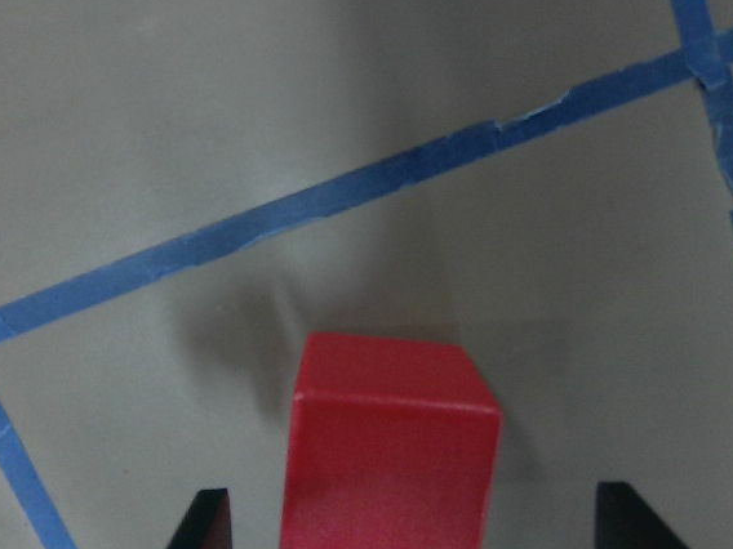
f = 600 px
**Question:** How much distance separates the camera from the surface at (642, 518)? Roughly is fine.
**Answer:** 5 in

**Question:** How much distance separates the camera from the surface at (48, 284)? Roughly is fine.
**Answer:** 7 in

**Question:** How much distance separates the camera from the surface at (454, 9)? Roughly is fine.
**Answer:** 6 in

**Question:** How much distance separates the camera from the surface at (396, 468)? Roughly is fine.
**Answer:** 5 in

